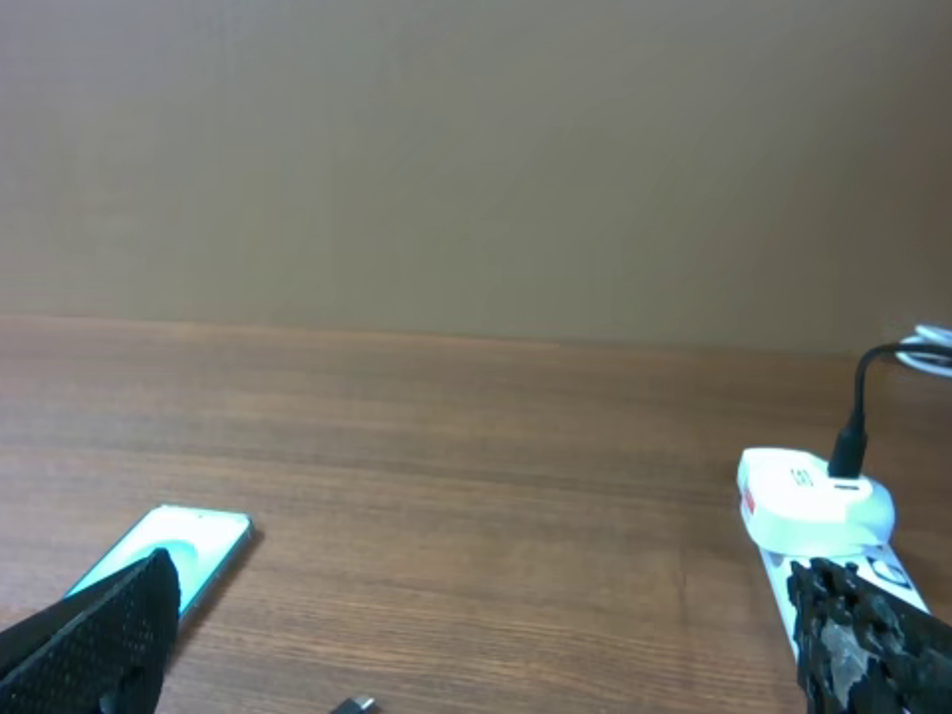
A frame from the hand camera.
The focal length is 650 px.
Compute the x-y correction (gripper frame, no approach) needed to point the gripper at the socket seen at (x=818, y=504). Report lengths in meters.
It's 0.164 m to the right and 0.131 m down in the gripper's frame.
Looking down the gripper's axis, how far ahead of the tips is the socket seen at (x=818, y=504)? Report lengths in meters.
That'd be 0.192 m.
